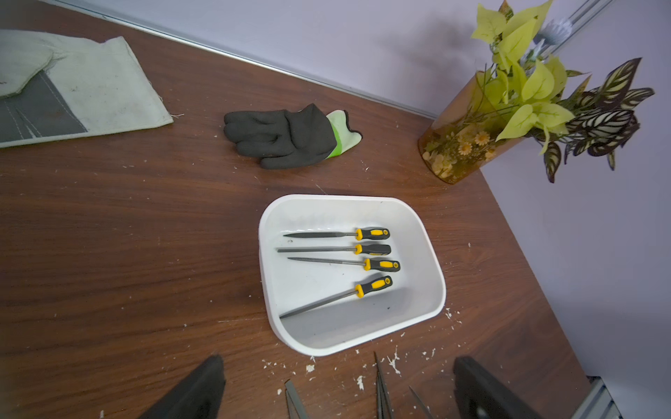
Laterally, the storage box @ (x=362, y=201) lies away from the gripper tips by 37 mm right.
To be level with the storage box, the gripper must still advance 240 mm.
